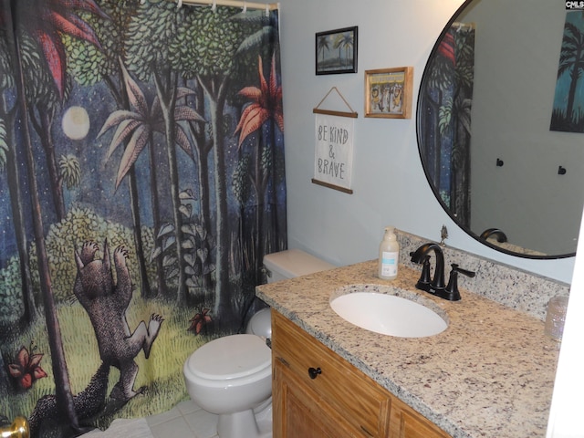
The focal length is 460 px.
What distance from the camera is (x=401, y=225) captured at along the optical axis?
1743mm

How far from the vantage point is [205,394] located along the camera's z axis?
1.86 m

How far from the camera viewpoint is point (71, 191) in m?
1.93

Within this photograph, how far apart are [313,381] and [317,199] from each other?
1.05m

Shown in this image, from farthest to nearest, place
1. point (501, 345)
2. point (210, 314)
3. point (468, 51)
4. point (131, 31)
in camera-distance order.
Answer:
point (210, 314) > point (131, 31) > point (468, 51) > point (501, 345)

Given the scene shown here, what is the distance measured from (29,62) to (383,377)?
1.71 metres

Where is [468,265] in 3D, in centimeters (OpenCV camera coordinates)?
(56, 15, 147)

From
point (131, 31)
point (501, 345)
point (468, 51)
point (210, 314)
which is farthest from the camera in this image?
point (210, 314)

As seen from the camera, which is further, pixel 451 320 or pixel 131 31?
pixel 131 31

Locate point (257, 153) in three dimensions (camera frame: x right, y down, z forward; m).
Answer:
(-0.17, -0.33, 2.32)

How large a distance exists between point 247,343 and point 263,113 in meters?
1.11

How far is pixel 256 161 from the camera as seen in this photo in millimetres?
2328

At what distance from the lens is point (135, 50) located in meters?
1.95

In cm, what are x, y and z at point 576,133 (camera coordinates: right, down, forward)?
(72, -22, 117)

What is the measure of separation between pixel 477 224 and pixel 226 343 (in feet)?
3.99

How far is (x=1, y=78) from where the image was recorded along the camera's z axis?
67.9 inches

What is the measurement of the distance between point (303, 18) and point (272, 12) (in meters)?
0.20

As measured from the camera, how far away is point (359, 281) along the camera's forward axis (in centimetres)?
156

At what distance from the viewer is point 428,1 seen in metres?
1.49

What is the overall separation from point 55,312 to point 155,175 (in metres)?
0.73

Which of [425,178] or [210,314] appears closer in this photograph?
[425,178]

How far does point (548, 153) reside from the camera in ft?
4.05

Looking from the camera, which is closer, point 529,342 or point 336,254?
point 529,342
